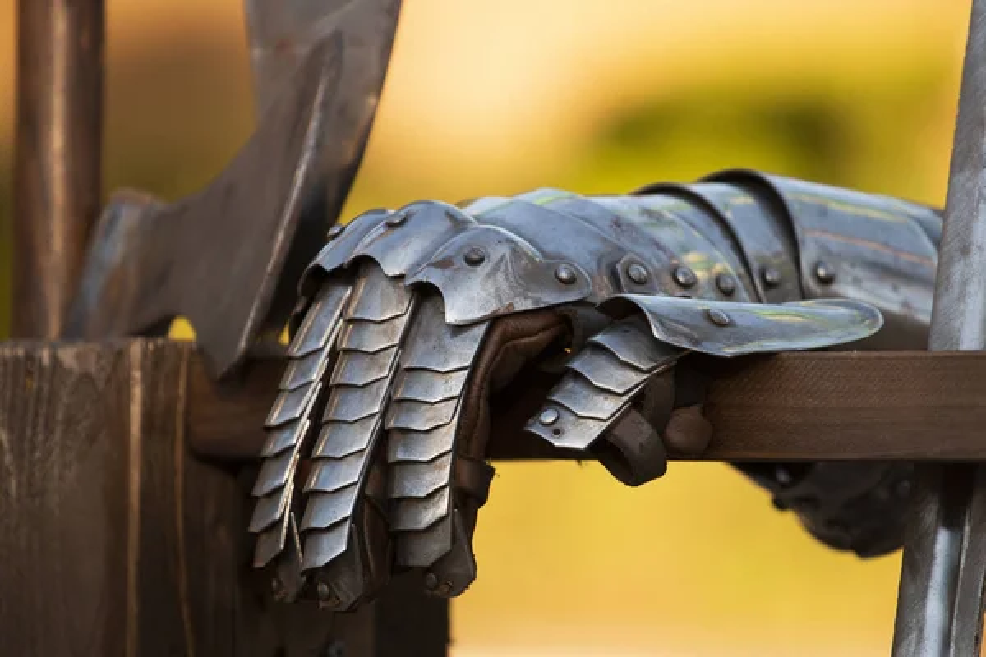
Input: Depth of the metal gauntlet finger at (354, 447) from the viewer? Use centimetres. Reply in plain English.
Output: Looking through the camera, the metal gauntlet finger at (354, 447) is about 93.0 cm away.
Input: Depth of the knuckle plate at (498, 276) from the viewer? Use centimetres. Reply in plain English.
Output: Looking through the camera, the knuckle plate at (498, 276) is about 93.3 cm away.
Input: Depth of the armored gauntlet from the viewer? Use centimetres. Reply in plain English.
Output: Looking through the camera, the armored gauntlet is about 94.6 cm away.
Input: Depth of the surface at (824, 324) from the viewer? Use centimetres. Reply in plain English.
Output: Looking through the camera, the surface at (824, 324) is about 95.2 cm away.
Input: Depth of the surface at (283, 414) from the viewer? Use centimetres. Reply in plain English.
Output: Looking through the camera, the surface at (283, 414) is about 96.6 cm away.
Input: Depth of the surface at (926, 506) from the viewer? Use centimetres. Reply in plain English.
Output: Looking through the camera, the surface at (926, 506) is about 97.9 cm away.
Input: What's the camera depth reading for the surface at (434, 531)? Use centimetres. Reply in plain English.
Output: Along the camera's viewing axis, the surface at (434, 531) is 91.1 cm out.
Input: how far away is the knuckle plate at (498, 276) from the armored gauntlet at (572, 326)
Use centimetres. Reply in plain English.
Output: distance from the armored gauntlet at (572, 326) to the knuckle plate at (498, 276) is roughly 3.2 cm
